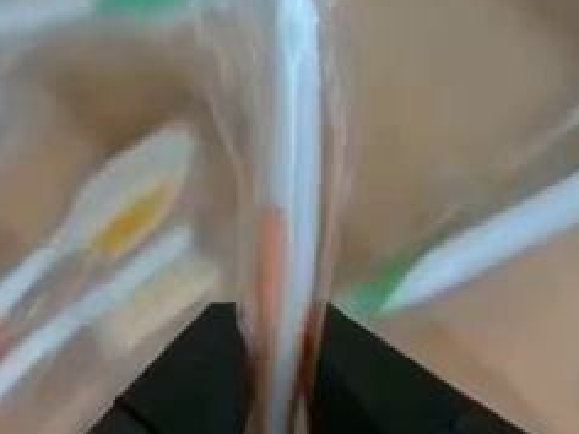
Along the viewing direction, how far away is the spot at pixel (509, 160), in millimetres? Tell me briefly.

Depth: 161 millimeters.

Along the viewing direction, how far away is the spot at pixel (222, 84), in millimetres? Tell me briefly.

Depth: 160 millimeters.

Along the viewing direction, how far away is the spot at pixel (467, 104), in millimetres? Tell me briefly.

Depth: 159 millimeters.

Along the viewing direction, how far away is the spot at pixel (197, 400), in millimetres? Tell me briefly.

Depth: 75 millimeters.

